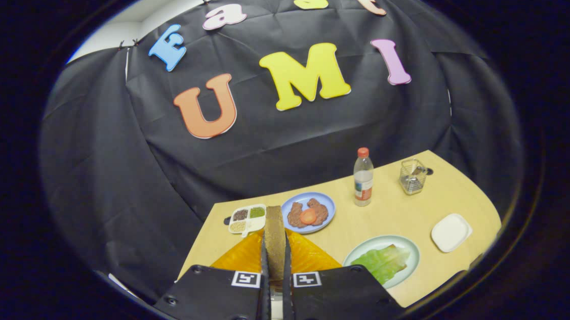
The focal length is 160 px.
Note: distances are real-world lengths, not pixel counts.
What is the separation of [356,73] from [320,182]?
67.2 centimetres

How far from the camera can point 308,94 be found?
2.229 ft

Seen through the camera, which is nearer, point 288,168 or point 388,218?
point 388,218

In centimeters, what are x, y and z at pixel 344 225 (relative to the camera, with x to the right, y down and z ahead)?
(20.0, 24.7, 47.3)

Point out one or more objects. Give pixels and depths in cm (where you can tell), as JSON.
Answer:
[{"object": "pale green plate", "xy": [407, 243]}, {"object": "wooden table", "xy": [391, 215], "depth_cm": 42.8}, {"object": "white square dish", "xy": [450, 232]}, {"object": "small divided seasoning tray", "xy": [248, 218], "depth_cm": 60.0}, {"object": "red-capped bottle", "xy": [363, 177], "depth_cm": 46.6}, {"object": "wire basket", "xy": [412, 176]}]

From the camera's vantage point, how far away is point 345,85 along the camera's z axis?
0.647m

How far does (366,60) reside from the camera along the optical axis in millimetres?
567

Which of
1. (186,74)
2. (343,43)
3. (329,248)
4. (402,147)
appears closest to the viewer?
(329,248)

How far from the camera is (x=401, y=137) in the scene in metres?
0.740

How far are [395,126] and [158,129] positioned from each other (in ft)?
4.136

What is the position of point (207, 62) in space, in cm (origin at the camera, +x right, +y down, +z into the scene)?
(-36.9, -53.6, 57.8)

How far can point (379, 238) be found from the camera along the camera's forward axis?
343 millimetres

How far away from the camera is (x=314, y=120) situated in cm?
72.8

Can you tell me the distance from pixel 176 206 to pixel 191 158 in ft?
1.157

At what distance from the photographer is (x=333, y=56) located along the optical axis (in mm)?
577

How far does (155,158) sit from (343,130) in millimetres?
1014

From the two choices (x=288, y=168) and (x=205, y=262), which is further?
(x=288, y=168)

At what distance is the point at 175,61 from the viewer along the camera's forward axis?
1.758 ft
